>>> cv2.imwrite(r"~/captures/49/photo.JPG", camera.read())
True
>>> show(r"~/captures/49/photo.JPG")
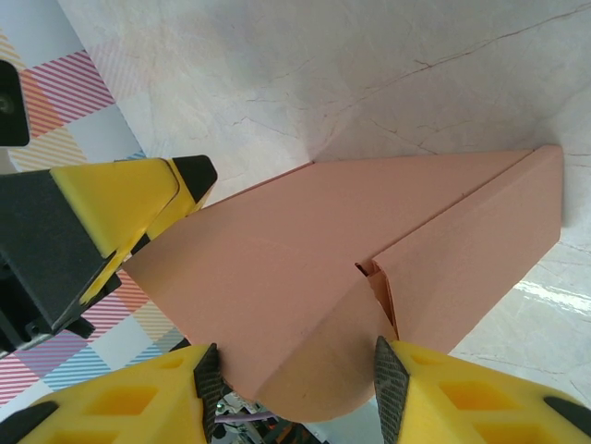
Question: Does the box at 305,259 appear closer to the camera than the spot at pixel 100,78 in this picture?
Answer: Yep

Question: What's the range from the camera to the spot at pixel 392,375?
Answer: Roughly 7.6 centimeters

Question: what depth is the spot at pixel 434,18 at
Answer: Roughly 14.2 centimeters

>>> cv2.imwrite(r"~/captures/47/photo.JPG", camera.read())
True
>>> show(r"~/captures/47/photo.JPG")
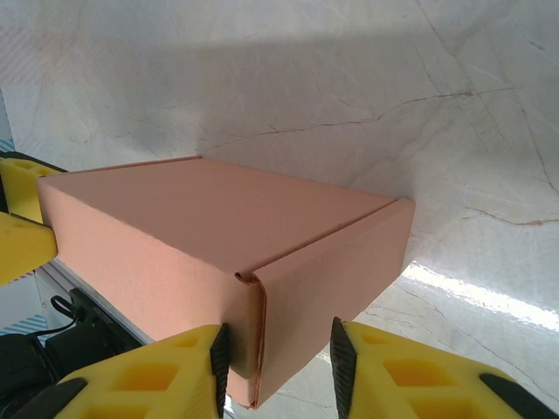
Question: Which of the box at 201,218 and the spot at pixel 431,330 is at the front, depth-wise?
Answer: The box at 201,218

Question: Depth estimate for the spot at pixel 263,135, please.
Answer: Roughly 19.9 centimeters

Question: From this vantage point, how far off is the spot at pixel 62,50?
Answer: Roughly 34.1 centimeters

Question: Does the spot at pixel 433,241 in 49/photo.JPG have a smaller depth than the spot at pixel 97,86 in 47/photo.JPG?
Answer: Yep

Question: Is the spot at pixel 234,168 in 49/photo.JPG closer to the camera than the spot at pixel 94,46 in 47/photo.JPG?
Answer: Nope

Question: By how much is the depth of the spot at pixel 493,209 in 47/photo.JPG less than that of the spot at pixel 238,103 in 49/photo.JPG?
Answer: 15.4 centimeters

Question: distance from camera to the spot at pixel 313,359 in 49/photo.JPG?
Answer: Roughly 8.6 centimeters

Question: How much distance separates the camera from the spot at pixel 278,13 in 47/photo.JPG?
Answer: Roughly 17.3 centimeters

